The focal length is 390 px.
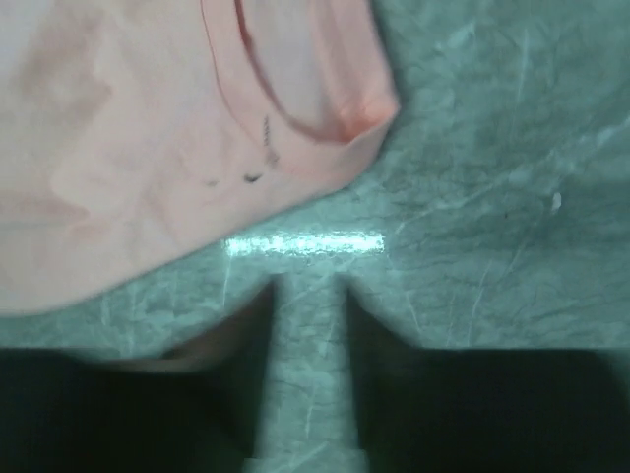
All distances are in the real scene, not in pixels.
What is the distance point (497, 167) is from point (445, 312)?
8.0 centimetres

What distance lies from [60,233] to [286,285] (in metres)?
0.192

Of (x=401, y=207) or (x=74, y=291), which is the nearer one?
(x=401, y=207)

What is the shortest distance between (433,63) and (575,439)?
0.172m

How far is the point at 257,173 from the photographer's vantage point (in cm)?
22.0

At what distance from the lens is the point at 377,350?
77mm

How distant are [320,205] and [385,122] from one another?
0.056 m

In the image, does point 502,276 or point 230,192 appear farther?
point 230,192

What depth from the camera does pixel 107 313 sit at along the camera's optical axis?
30.4cm

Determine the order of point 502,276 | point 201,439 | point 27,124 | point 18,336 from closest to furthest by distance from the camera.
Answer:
1. point 201,439
2. point 502,276
3. point 27,124
4. point 18,336

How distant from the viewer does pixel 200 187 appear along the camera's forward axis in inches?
9.29

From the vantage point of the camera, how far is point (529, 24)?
6.12 inches

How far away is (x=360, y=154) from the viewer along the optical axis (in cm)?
19.6

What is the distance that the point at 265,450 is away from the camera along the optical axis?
287 millimetres

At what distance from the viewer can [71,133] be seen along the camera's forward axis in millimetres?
260

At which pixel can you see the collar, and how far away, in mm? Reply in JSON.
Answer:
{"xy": [344, 109], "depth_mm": 192}

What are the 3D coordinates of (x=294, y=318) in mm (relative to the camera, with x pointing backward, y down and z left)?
(-241, 52, 18)

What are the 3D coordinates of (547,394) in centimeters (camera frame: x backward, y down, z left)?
(-3.1, 1.3, -1.8)
